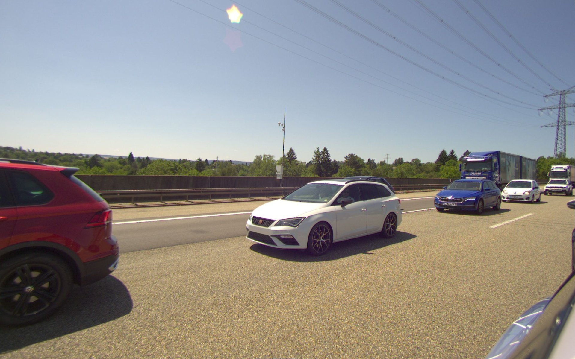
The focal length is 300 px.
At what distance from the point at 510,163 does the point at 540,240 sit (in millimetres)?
26427

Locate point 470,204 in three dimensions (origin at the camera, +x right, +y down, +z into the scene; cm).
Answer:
(774, 114, 1234)

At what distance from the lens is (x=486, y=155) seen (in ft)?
85.0

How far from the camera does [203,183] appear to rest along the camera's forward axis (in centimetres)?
1733

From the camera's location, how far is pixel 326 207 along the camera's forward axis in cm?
592

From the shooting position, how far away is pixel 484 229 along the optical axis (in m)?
8.74

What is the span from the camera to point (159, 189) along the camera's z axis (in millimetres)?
15722

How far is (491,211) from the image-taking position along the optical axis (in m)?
13.1

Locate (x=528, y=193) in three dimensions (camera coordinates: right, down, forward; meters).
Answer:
(15.21, 1.05, 18.49)

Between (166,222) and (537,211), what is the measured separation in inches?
625

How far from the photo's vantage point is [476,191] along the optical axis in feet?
41.6

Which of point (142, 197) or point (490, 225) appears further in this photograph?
point (142, 197)

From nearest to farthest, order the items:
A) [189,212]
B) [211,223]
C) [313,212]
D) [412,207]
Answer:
[313,212], [211,223], [189,212], [412,207]

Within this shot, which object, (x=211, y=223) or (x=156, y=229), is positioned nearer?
(x=156, y=229)

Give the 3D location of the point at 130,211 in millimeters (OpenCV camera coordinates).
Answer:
(-6278, 1393, 12151)

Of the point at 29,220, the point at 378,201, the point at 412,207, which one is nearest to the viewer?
the point at 29,220

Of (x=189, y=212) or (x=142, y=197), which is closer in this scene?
(x=189, y=212)

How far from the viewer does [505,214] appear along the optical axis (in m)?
12.3

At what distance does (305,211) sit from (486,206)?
11.1 meters

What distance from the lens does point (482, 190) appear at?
1287cm

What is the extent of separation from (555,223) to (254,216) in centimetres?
1053

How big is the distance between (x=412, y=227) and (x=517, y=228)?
9.98 ft

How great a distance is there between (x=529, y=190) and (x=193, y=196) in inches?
810
